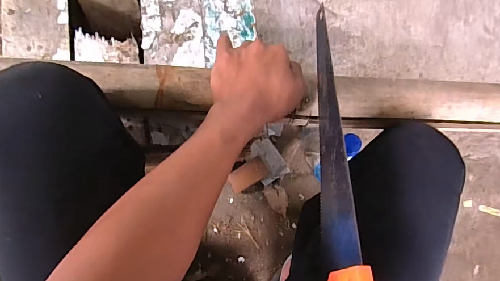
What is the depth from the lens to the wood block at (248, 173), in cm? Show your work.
Edge pixels: (230, 186), (264, 165)
Real size across the line of sight: about 9.1 cm
Apparent size = sqrt((264 - 230)^2 + (186 - 165)^2) = 40 px
Focal length: about 350 px
Depth = focal length * real size / apparent size = 350 * 9.1 / 40 = 79.6 cm
